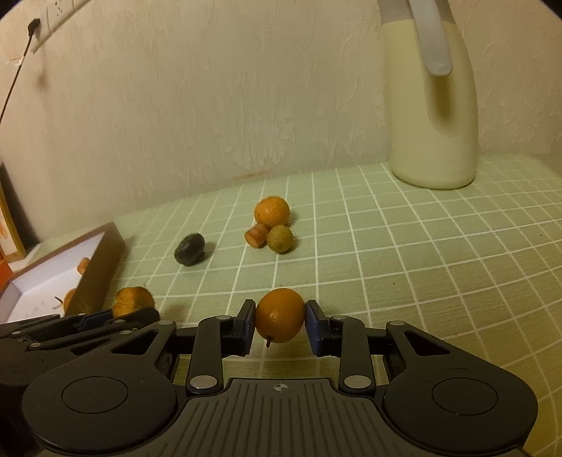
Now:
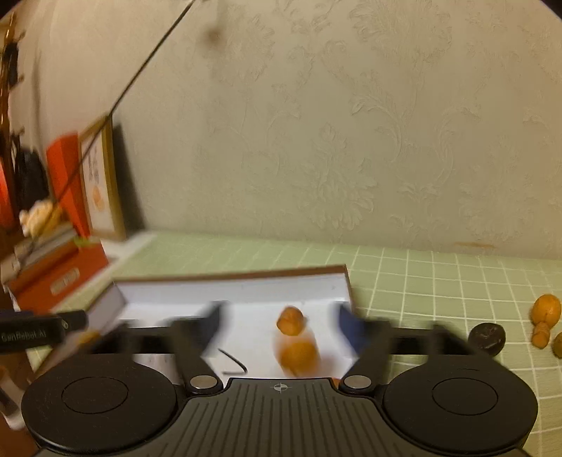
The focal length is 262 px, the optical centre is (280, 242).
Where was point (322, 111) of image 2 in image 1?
[107, 113]
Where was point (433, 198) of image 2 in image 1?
[195, 149]
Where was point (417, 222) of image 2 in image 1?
[191, 171]
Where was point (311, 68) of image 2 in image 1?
[94, 85]
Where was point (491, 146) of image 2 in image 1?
[231, 87]
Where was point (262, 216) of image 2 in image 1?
[97, 203]
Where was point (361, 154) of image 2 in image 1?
[136, 135]
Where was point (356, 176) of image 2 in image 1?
[139, 152]
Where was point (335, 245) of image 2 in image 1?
[138, 209]
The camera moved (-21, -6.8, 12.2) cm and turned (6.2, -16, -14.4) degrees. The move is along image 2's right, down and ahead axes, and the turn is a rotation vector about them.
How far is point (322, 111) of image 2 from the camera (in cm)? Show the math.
In image 1: (107, 113)
Lens distortion: too large to triangulate
Estimated depth: about 34.9 cm
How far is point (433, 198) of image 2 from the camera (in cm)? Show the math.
In image 1: (195, 149)
Lens distortion: too large to triangulate
Estimated depth: about 33.4 cm
